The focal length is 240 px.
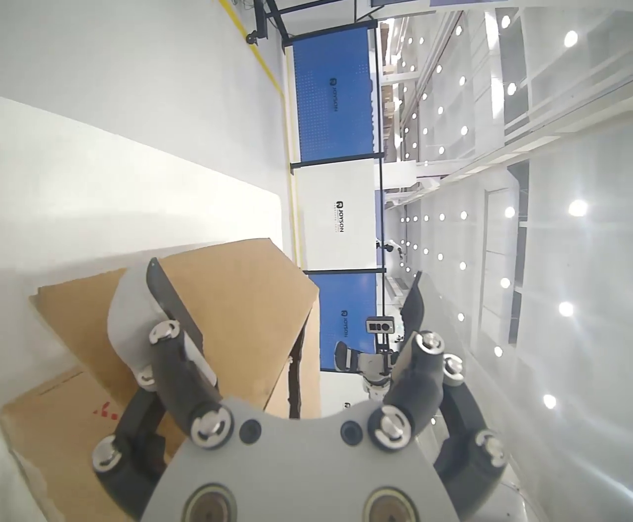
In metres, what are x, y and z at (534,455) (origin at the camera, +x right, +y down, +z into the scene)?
(4.318, 3.542, 3.897)

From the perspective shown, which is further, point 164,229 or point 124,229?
point 164,229

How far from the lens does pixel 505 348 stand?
15.954 ft

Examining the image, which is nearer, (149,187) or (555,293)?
(149,187)

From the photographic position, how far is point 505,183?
480.1 centimetres

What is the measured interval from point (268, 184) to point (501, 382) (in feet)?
20.573

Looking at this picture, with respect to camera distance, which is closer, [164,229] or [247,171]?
[164,229]

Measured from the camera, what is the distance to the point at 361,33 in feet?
8.521

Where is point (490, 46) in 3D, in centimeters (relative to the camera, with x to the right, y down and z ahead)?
(367.1, -428.4, 416.1)

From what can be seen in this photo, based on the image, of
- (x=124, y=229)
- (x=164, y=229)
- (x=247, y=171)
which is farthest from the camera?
(x=247, y=171)

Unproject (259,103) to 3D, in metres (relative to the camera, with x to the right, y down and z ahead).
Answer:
(-0.404, -1.512, 2.168)

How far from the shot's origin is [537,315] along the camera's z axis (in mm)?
4216

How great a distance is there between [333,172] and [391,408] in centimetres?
313.5

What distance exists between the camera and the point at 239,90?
1788 mm

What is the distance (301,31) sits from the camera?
105.54 inches

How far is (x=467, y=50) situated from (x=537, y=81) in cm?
185.2

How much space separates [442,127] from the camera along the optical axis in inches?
236.39

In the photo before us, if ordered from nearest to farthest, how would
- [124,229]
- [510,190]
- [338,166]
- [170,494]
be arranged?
[170,494], [124,229], [338,166], [510,190]

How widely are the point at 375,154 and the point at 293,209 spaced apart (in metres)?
1.193

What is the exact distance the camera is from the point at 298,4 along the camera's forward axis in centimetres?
222.8

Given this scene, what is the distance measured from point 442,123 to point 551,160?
2838mm

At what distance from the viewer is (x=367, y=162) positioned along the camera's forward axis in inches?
110.89

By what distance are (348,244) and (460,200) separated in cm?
492.7
